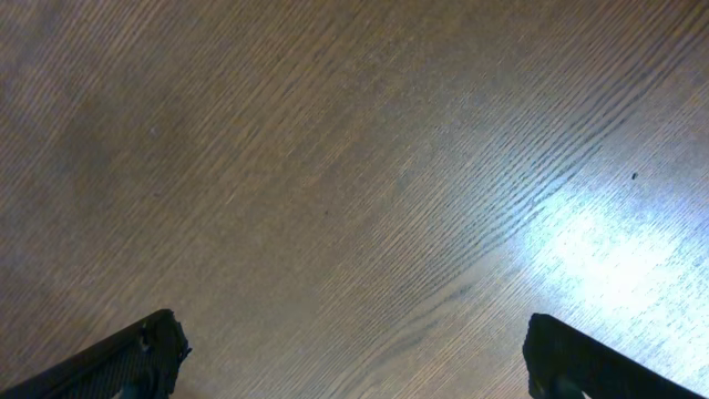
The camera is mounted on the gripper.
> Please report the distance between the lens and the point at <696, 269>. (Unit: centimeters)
25.3 cm
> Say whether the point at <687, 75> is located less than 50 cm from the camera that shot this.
Yes
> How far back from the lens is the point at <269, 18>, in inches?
8.9 in
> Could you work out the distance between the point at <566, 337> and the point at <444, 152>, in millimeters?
173 mm
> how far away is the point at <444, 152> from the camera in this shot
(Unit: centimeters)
23.9 cm
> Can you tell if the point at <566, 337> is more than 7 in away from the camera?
No
